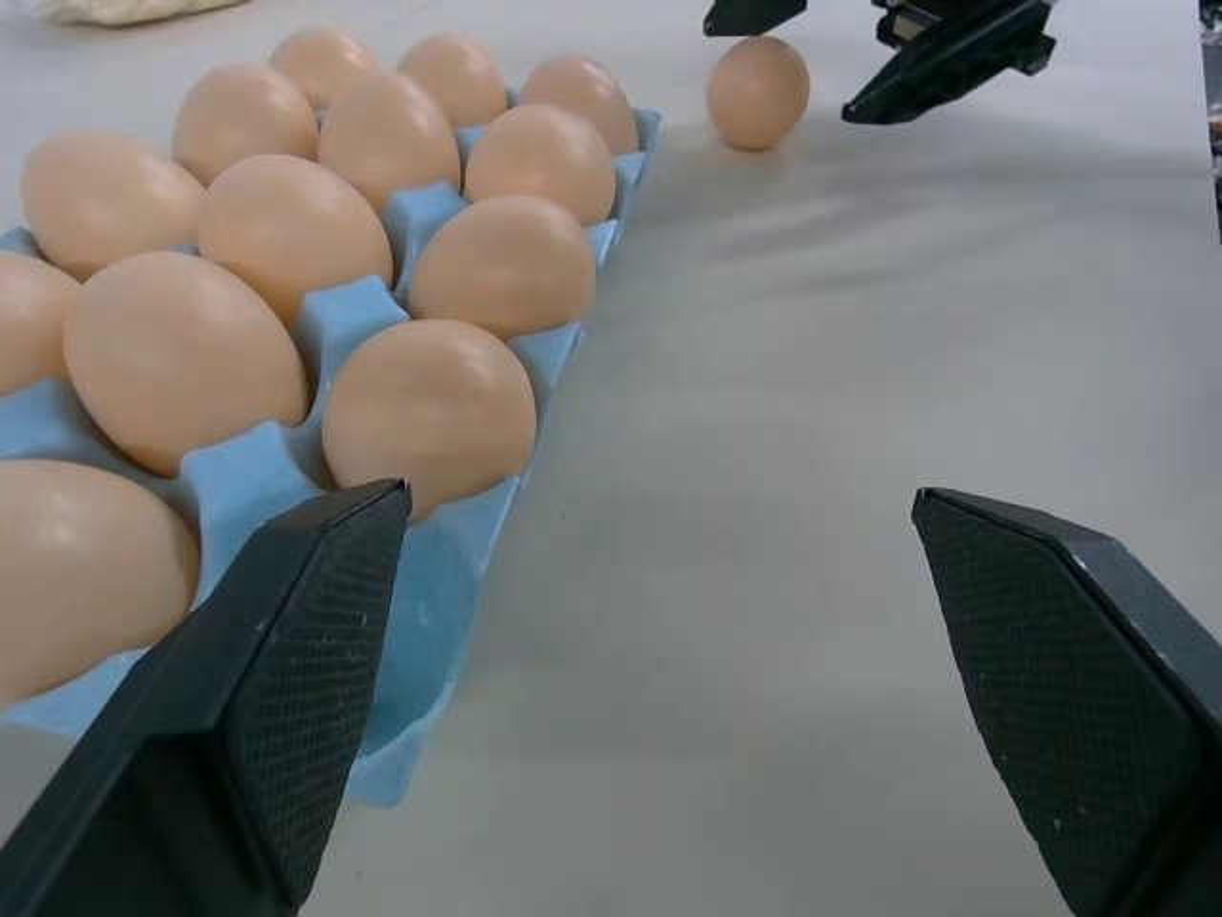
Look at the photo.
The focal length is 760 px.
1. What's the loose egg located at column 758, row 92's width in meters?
0.038 m
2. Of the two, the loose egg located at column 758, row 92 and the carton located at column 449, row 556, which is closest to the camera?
The carton
